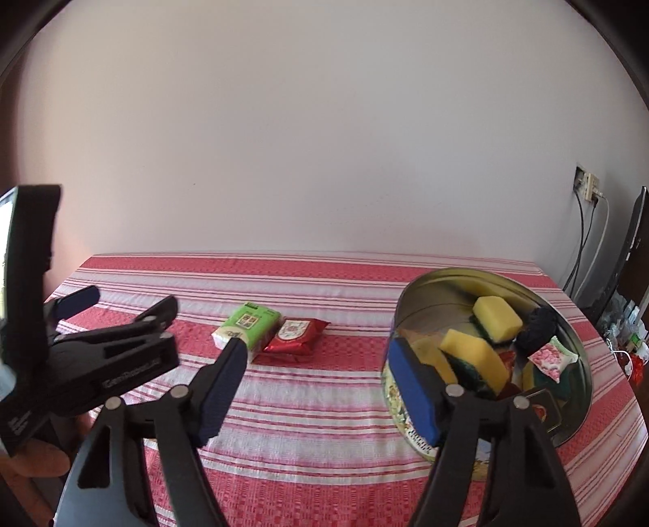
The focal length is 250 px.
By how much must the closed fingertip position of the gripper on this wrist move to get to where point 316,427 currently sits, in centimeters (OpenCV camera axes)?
(-0.2, 9.5, 5.9)

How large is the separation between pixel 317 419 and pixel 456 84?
53.2 cm

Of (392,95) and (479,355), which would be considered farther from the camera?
(392,95)

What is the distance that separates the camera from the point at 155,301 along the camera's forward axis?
324 mm

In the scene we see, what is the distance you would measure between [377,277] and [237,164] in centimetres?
30.1

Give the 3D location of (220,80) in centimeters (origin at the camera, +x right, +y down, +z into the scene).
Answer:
(-16.1, -32.1, 29.2)

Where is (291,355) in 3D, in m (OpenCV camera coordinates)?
(-0.028, 0.085, 0.259)

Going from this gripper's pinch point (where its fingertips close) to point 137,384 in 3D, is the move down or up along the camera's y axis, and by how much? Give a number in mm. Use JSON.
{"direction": "down", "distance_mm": 21}

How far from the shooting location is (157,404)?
62 millimetres

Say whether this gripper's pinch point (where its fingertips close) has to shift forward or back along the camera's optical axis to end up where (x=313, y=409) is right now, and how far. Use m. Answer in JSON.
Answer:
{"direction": "forward", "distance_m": 0.075}

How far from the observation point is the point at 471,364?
164 millimetres

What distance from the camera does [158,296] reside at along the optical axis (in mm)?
334

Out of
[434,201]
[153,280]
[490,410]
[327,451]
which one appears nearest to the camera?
[490,410]

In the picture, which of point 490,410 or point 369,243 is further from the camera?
point 369,243

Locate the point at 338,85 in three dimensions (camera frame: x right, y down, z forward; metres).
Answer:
(0.032, -0.300, 0.307)

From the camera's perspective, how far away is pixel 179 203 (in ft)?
1.339

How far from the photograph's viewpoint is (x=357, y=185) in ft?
1.310

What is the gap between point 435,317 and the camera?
30.7cm

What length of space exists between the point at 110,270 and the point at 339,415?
0.521 metres

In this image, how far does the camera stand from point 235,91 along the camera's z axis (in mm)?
306

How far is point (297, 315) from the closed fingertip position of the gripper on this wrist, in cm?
18.8

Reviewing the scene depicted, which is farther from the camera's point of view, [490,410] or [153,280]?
[153,280]

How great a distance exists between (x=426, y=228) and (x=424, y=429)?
1.430ft

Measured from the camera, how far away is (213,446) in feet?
0.534

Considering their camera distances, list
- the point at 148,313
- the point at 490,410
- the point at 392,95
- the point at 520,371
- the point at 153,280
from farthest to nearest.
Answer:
the point at 153,280, the point at 392,95, the point at 520,371, the point at 148,313, the point at 490,410

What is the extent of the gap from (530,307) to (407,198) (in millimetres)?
279

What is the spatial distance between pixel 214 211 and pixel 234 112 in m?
0.184
